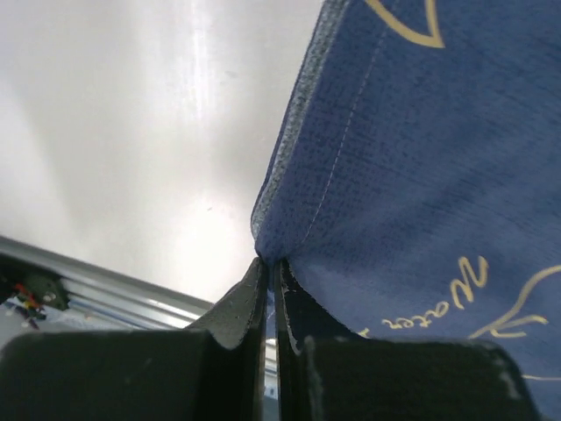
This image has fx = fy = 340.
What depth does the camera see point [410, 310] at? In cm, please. The camera is separated from point [410, 310] by 22.0 centimeters.
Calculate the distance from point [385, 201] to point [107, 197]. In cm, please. In the real scene, point [385, 201] and point [107, 197] are separated by 24.0 centimeters, point to point.
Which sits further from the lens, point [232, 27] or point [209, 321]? As for point [209, 321] and point [232, 27], the farther away is point [232, 27].
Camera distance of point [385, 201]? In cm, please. The image puts point [385, 201] at a depth of 18.1 centimeters.
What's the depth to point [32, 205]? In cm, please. Point [32, 205] lies at roughly 34.4 centimeters from the camera.
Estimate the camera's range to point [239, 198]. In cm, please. The z-distance from the camera to point [239, 198] is 25.6 centimeters.
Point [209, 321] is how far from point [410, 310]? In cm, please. Measured point to point, point [410, 310] and point [209, 321] are 17.7 centimeters apart.
